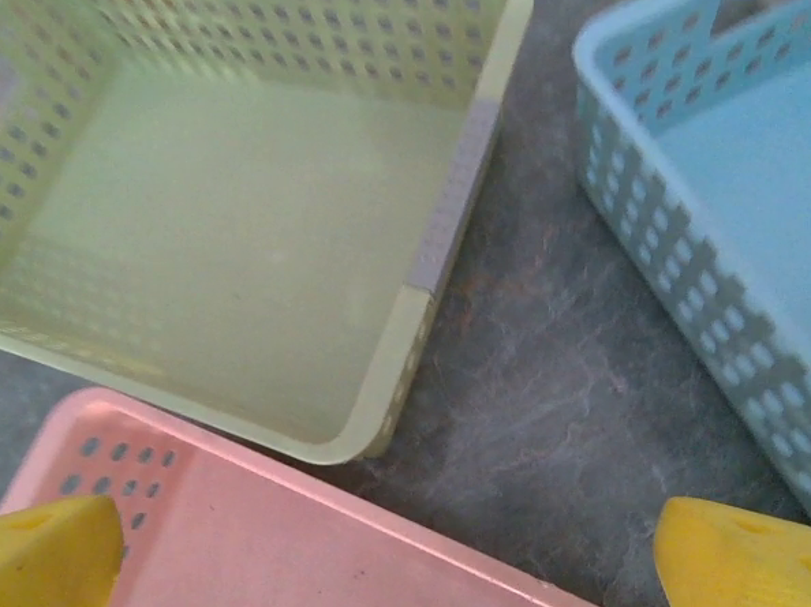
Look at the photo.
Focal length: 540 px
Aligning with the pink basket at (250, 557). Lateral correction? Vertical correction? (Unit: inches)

2.5 inches to the left, 5.1 inches down

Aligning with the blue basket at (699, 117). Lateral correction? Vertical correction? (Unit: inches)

6.1 inches to the right, 1.9 inches up

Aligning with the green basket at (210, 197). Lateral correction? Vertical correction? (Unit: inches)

4.1 inches to the left, 0.1 inches up

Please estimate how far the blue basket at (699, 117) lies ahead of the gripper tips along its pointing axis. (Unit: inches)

8.4 inches

